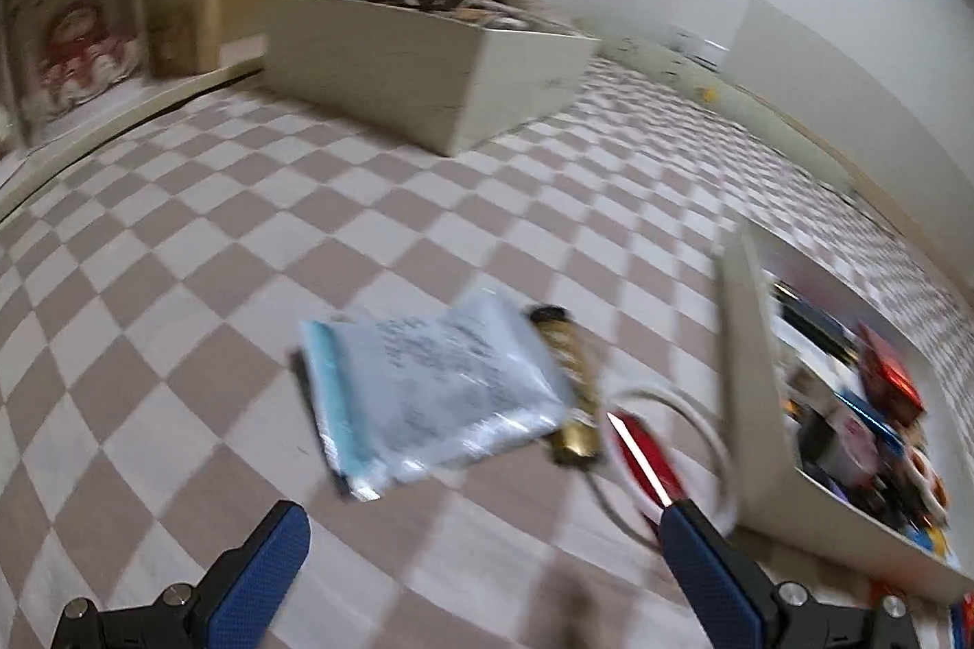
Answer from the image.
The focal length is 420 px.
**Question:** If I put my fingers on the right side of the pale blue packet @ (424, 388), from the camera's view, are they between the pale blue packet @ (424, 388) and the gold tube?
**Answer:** yes

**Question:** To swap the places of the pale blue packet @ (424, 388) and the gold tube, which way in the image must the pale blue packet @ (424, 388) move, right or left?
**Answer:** right

